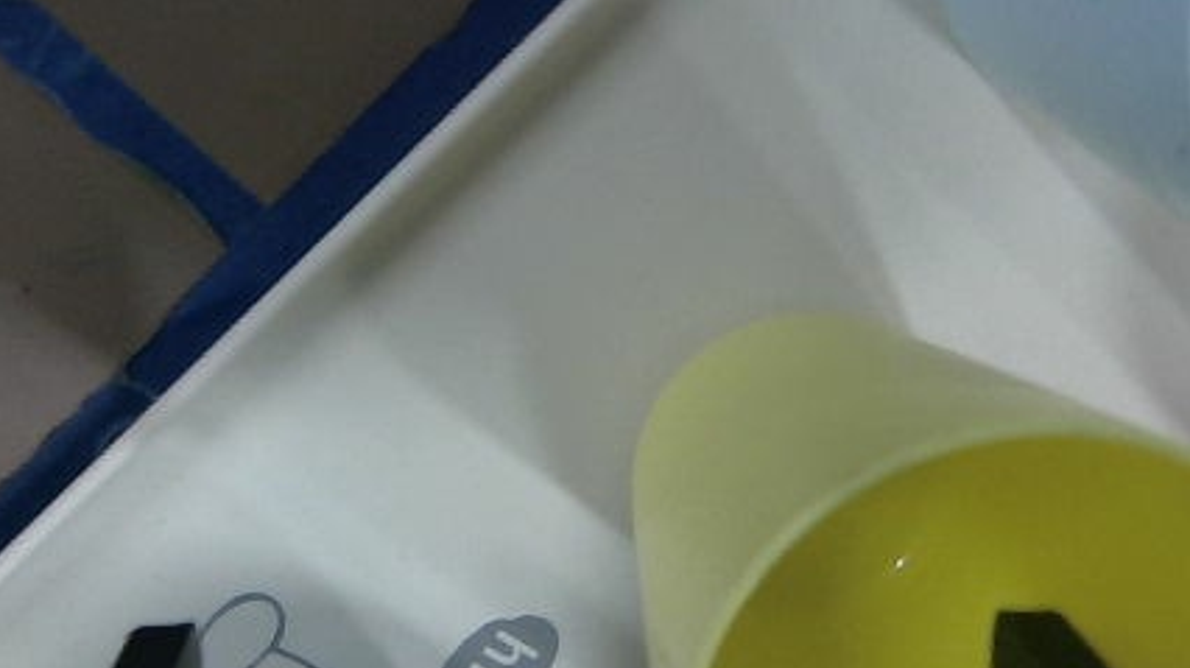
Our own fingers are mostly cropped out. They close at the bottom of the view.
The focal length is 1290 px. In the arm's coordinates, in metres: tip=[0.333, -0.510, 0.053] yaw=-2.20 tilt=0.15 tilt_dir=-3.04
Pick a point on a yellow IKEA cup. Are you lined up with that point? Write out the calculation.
Yellow IKEA cup: at (819, 574)
Spot straight below the gripper: (529, 450)
Gap right in the picture ≈ 0.046 m
Gap up in the picture ≈ -0.019 m
Picture right, in the arm's axes = (cos(yaw), sin(yaw)) = (cos(-2.20), sin(-2.20)) = (-0.589, -0.808)
Picture up, in the arm's axes = (-sin(yaw), cos(yaw)) = (0.808, -0.589)
Move = gap right × picture right + gap up × picture up = 0.046 × (-0.589, -0.808) + (-0.019) × (0.808, -0.589) = (-0.042, -0.026) m
Target = tip + move = (0.333, -0.510) + (-0.042, -0.026) = (0.291, -0.536) m
Distance to move = √((-0.042)² + (-0.026)²) = 0.049 m
Lined up (within 0.02 m)? 0.049 ≥ 0.02, so no
